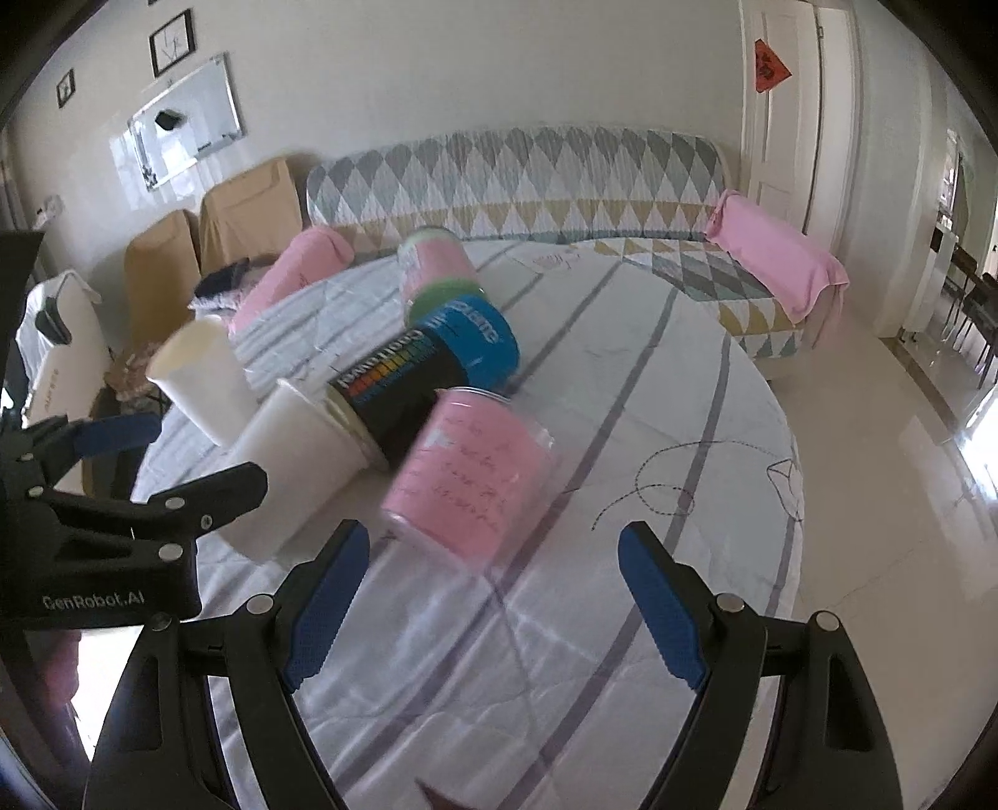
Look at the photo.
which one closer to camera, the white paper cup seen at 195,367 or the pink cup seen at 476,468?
pink cup

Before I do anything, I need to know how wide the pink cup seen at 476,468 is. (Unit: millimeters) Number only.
58

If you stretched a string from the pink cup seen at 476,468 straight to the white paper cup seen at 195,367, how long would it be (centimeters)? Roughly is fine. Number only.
20

